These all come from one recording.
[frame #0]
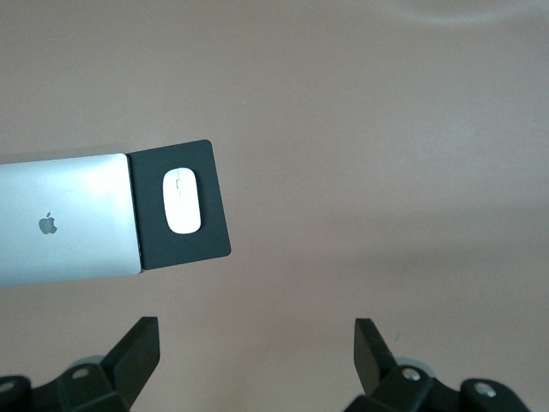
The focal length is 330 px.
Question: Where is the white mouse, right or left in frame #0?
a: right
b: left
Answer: b

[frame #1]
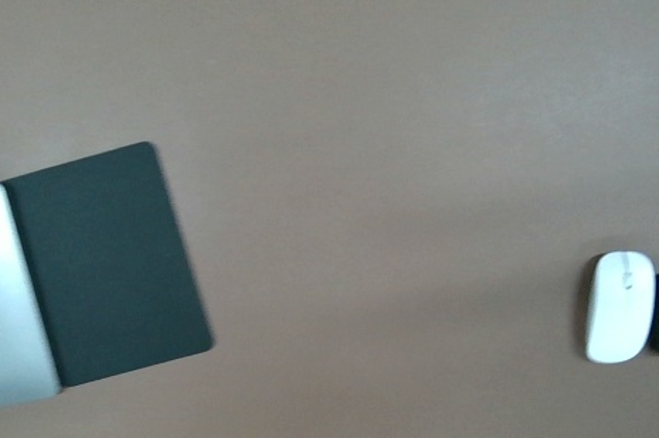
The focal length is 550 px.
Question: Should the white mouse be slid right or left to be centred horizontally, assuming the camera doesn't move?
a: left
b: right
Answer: a

